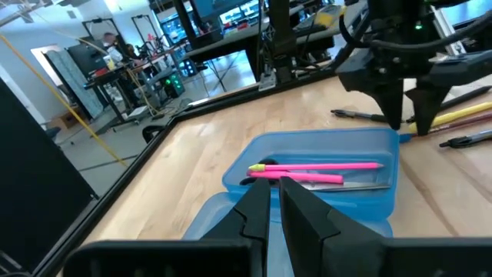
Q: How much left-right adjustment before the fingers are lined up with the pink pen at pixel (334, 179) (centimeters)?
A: Right by 9.8 centimeters
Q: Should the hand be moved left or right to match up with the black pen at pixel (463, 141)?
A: Right
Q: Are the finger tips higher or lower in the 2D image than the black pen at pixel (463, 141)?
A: Lower
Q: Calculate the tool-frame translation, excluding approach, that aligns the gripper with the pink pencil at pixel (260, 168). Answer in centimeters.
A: Right by 0.7 centimeters, down by 10.4 centimeters
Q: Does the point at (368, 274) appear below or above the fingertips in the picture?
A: Below
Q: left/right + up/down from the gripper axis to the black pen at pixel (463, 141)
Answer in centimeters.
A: Right by 25.9 centimeters, down by 5.0 centimeters
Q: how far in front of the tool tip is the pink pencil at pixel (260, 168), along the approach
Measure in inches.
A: 9.0 inches
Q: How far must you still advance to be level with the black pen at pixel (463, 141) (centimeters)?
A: 19.3 centimeters
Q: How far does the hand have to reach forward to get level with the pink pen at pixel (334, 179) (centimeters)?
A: 18.3 centimeters
